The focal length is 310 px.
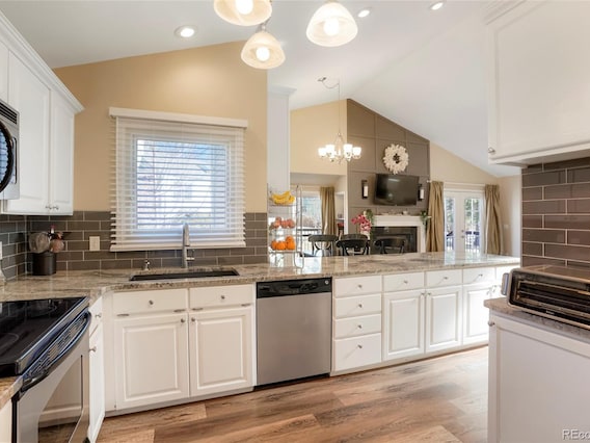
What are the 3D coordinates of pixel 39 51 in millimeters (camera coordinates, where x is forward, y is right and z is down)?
(2253, -1817, -1212)

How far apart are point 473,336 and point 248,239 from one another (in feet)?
7.93

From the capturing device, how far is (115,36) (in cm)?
236

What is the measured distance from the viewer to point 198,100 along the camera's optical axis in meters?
2.88

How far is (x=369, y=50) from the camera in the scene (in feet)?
13.9

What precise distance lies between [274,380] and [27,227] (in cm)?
225

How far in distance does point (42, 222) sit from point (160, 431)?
183cm

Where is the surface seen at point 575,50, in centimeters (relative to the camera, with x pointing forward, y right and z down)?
(136, 123, -75)

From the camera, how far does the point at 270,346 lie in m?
2.43

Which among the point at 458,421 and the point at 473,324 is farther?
the point at 473,324

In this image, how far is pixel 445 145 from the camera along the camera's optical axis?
24.3ft

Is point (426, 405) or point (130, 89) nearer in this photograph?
point (426, 405)

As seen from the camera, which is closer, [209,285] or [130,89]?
[209,285]

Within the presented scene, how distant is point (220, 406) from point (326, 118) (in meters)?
5.68

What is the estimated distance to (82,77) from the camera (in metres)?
2.59

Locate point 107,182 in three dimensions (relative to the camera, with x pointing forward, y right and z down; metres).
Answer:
(2.65, -1.58, -0.33)

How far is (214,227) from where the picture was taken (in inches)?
116

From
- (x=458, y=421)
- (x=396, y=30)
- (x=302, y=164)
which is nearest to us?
(x=458, y=421)

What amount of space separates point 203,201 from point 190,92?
3.26ft

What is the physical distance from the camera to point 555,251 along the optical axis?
1.78 metres

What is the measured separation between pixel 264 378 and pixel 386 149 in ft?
19.4

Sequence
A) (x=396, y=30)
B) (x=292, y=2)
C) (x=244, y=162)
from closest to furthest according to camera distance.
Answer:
(x=292, y=2)
(x=244, y=162)
(x=396, y=30)

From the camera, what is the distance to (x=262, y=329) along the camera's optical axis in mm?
2399
